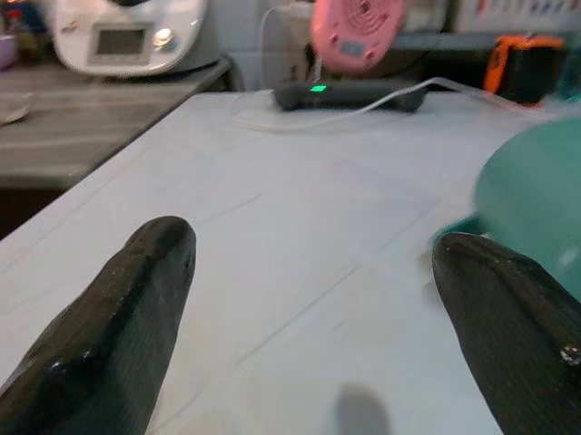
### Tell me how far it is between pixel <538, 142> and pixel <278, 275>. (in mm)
153

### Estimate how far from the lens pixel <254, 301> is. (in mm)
195

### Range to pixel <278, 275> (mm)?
213

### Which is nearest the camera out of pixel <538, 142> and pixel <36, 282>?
pixel <538, 142>

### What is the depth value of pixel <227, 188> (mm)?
311

